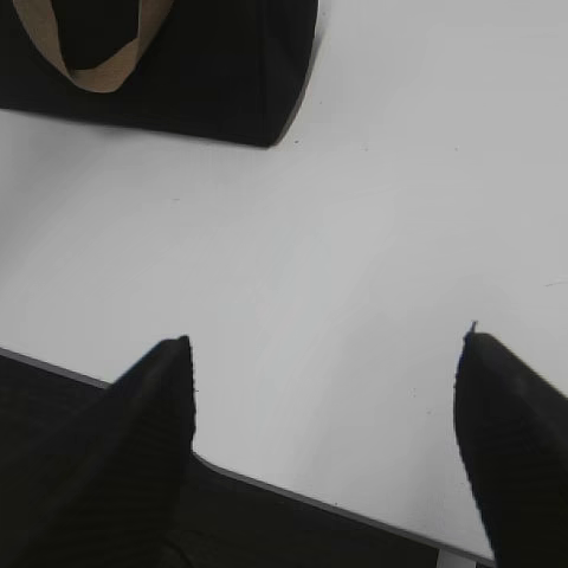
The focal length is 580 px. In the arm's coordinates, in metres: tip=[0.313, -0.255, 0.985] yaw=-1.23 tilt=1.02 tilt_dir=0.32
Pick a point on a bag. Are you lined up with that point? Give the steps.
Bag: at (189, 71)
Where the gripper would land if lowered straight down: (310, 544)
Error right in the picture ~ -0.086 m
Error up in the picture ~ 0.291 m
Picture right, in the arm's axes = (cos(yaw), sin(yaw)) = (cos(-1.23), sin(-1.23)) = (0.334, -0.942)
Picture up, in the arm's axes = (-sin(yaw), cos(yaw)) = (0.942, 0.334)
Move = error right * picture right + error up * picture up = -0.086 * (0.334, -0.942) + 0.291 * (0.942, 0.334) = (0.245, 0.178) m
Target = tip + move = (0.313, -0.255) + (0.245, 0.178) = (0.558, -0.077) m
Distance to move = sqrt(0.245**2 + 0.178**2) = 0.303 m
Lined up (within 0.02 m)? 0.303 >= 0.02, so no
